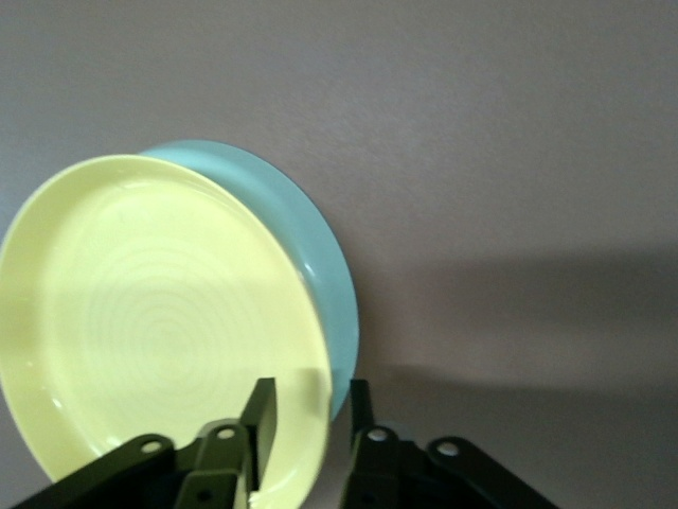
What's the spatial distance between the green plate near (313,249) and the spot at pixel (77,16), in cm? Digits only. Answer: 18.9
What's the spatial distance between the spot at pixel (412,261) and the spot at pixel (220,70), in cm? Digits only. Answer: 13.1
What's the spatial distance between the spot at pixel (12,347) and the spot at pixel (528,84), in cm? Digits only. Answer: 28.6
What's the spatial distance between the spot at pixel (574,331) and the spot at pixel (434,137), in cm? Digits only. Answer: 9.7
